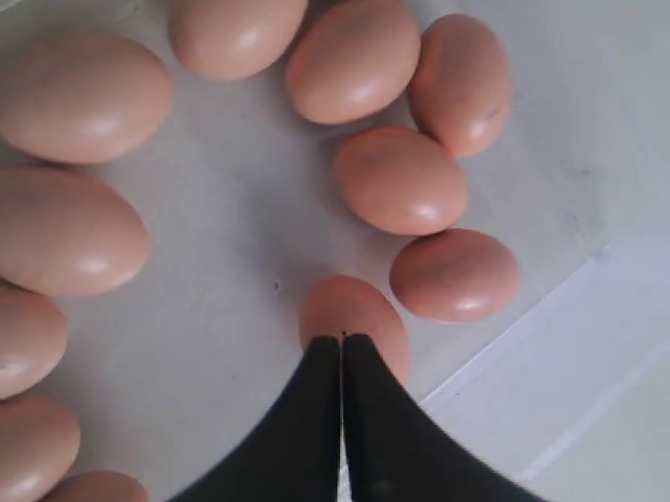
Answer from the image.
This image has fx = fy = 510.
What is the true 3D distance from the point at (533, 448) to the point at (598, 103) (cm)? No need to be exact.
20 centimeters
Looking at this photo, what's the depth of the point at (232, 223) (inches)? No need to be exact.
9 inches
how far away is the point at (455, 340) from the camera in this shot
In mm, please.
270 millimeters
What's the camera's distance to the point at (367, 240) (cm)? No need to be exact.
25 centimeters
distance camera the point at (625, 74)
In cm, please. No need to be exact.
29 centimeters
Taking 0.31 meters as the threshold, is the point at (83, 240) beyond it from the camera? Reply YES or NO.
NO
